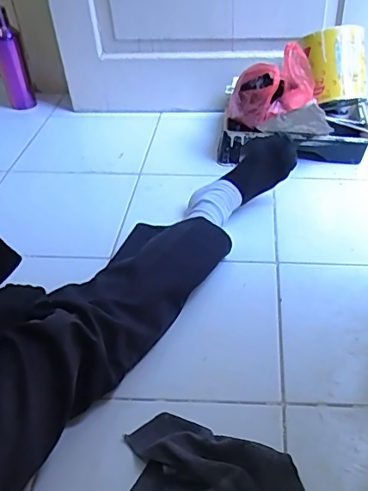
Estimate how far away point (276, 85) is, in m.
0.978
